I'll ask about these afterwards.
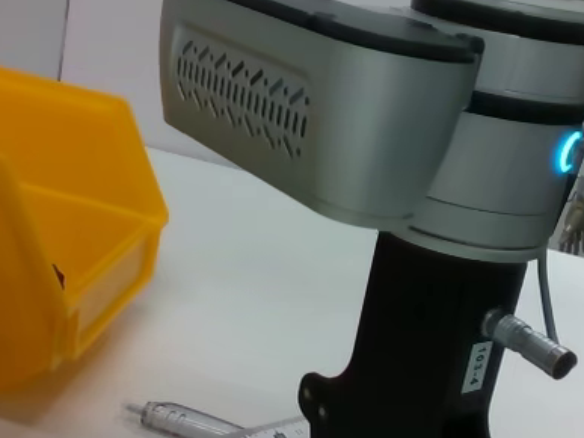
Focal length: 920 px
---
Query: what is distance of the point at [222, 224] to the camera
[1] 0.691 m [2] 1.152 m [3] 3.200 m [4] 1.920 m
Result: 1
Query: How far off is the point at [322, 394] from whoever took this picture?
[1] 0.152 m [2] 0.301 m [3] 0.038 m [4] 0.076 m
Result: 2
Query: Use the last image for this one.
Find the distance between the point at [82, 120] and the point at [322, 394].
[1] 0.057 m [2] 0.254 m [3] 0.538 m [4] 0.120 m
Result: 2
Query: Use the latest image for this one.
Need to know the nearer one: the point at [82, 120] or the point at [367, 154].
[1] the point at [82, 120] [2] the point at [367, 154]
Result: 2
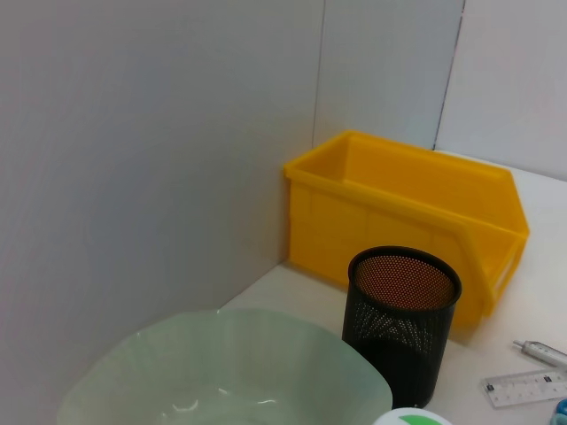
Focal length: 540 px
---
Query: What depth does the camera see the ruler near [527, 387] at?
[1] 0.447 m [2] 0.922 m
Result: 1
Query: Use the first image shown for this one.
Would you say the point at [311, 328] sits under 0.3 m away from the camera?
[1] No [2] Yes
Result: 1
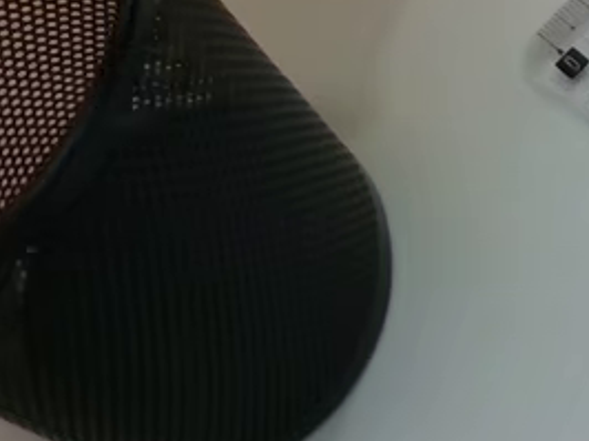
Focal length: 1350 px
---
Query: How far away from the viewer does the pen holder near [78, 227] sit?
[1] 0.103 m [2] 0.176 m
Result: 2
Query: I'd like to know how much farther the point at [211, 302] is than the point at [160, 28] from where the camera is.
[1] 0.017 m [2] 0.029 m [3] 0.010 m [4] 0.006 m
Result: 2
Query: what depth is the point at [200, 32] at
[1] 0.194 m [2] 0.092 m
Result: 1
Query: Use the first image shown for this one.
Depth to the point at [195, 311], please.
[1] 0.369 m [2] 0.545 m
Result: 2
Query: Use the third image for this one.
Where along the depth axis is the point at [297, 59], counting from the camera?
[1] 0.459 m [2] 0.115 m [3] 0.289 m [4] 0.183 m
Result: 3
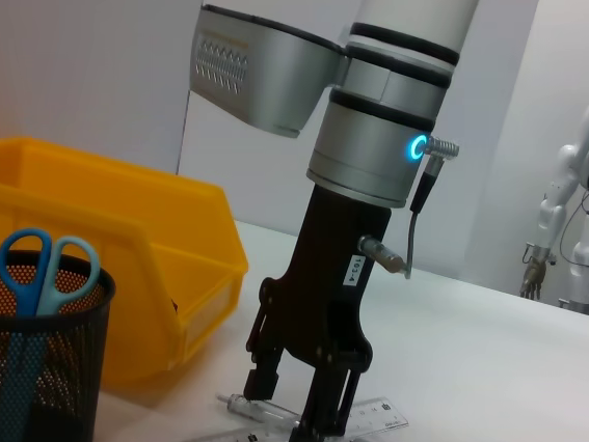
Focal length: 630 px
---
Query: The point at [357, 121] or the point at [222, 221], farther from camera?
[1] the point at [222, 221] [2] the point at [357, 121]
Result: 1
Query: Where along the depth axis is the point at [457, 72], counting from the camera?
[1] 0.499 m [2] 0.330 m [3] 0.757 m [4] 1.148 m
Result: 3
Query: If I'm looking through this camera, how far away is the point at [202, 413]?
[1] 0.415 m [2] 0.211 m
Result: 1
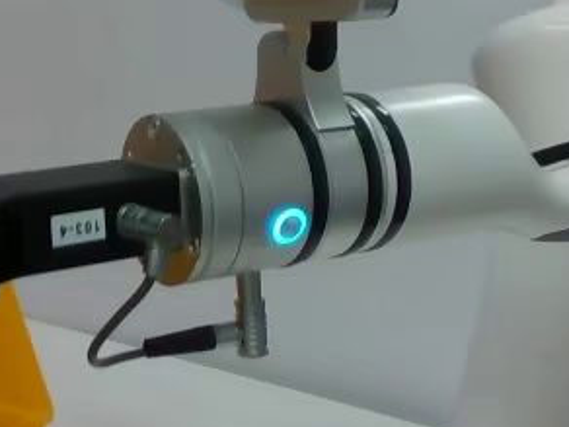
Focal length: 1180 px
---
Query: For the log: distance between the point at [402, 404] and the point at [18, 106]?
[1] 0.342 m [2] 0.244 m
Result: 1
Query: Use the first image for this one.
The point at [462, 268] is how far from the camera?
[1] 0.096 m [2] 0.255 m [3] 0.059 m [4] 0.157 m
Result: 2
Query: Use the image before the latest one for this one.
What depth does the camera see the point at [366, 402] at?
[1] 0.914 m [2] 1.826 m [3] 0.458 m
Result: 3
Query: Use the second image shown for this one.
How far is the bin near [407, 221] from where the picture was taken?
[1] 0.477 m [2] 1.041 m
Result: 1
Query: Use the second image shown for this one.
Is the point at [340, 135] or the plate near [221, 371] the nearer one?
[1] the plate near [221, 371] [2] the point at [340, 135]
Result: 1
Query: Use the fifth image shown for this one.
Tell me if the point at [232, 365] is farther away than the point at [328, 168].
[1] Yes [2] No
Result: 1
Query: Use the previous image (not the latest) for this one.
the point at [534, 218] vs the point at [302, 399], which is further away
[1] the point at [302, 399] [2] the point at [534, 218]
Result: 2
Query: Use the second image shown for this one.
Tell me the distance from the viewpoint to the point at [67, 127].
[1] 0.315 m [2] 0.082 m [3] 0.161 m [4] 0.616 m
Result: 1
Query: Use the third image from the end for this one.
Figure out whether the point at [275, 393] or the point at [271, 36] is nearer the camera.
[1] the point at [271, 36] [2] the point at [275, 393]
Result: 2
